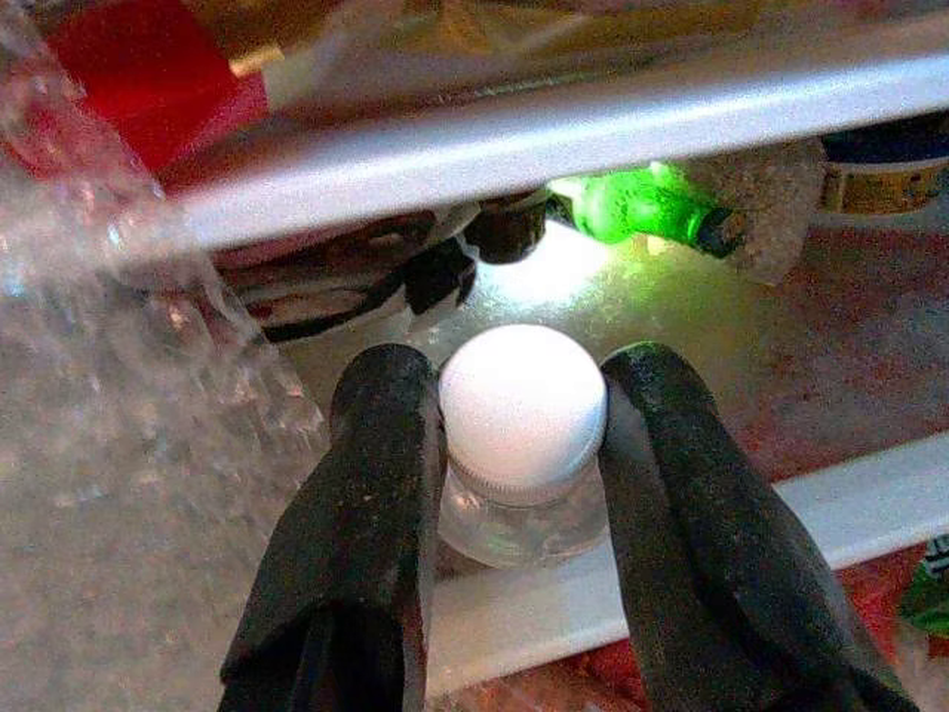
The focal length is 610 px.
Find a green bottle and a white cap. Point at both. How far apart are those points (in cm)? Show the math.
Green bottle: at (611, 206), depth ≈ 43.8 cm
White cap: at (522, 389), depth ≈ 9.4 cm
Gap across the image ≈ 14.3 cm
Depth gap = 43.8 - 9.4 = 34.4 cm
Straight-line distance = √(gap across the image² + depth gap²) = √(14.3² + 34.4²) = 37.3 cm
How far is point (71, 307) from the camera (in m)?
0.090
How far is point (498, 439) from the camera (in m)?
0.091
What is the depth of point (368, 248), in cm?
36.1
